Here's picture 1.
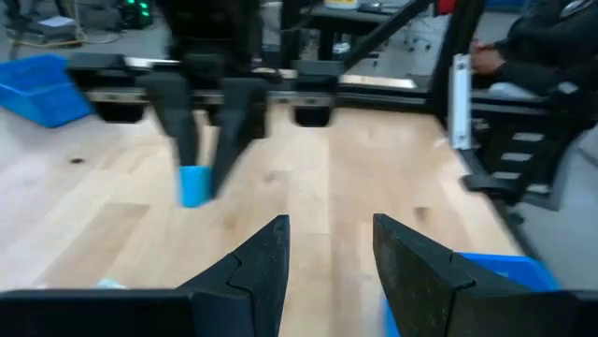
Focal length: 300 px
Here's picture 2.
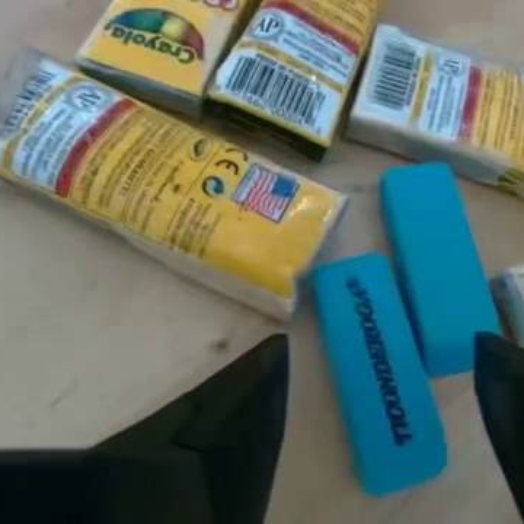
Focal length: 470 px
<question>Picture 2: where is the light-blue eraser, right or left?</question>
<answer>Right.</answer>
